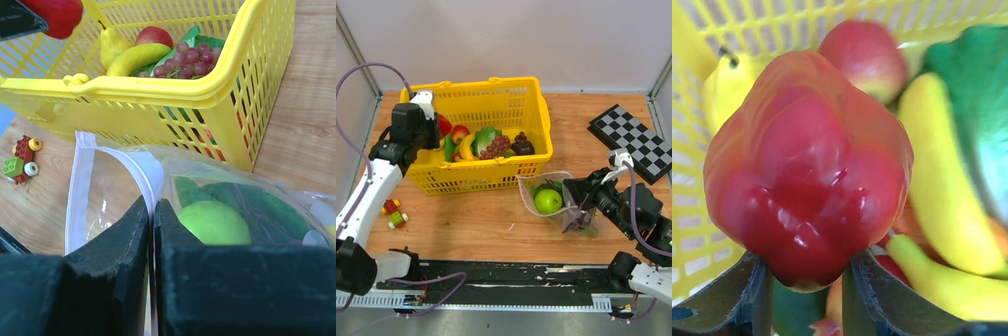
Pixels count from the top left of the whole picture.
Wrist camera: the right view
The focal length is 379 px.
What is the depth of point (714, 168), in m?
0.13
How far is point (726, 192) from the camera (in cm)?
12.1
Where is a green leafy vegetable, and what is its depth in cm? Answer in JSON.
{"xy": [1005, 105], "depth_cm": 25.4}
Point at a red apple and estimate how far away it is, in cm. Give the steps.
Location: (865, 54)
Endpoints: (837, 26), (902, 86)
Size in pixels = √((902 − 837)² + (86 − 26)²) = 88 px
True size ≈ 6.5 cm
Distance from the camera = focal length × true size ÷ size in pixels = 379 × 6.5 ÷ 88 = 28.0 cm
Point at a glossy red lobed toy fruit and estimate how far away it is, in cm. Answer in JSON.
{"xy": [807, 170], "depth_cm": 11.4}
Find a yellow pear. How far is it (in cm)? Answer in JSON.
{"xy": [729, 83], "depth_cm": 25.7}
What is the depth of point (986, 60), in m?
0.27
